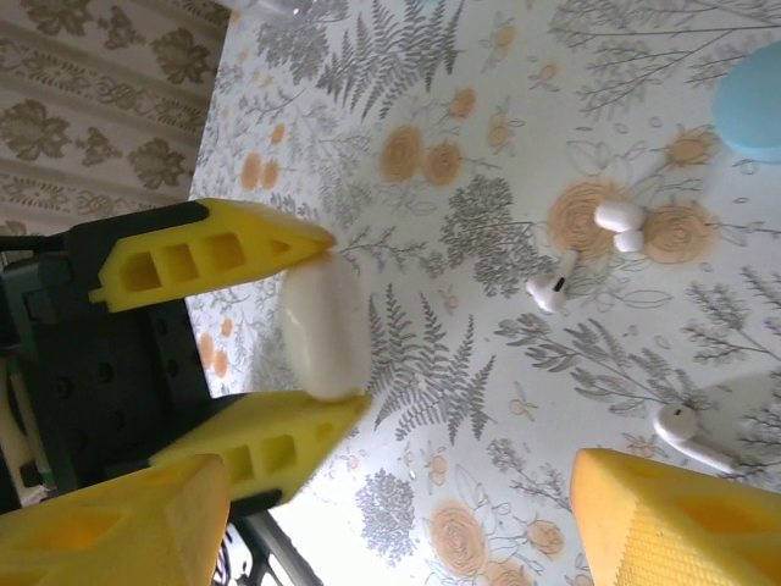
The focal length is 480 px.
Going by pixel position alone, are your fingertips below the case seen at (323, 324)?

Yes.

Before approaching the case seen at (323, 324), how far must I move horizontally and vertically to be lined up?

Left by 0.021 m / up by 0.006 m.

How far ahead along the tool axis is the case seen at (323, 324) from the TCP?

0.050 m.

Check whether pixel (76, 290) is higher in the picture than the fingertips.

Yes.

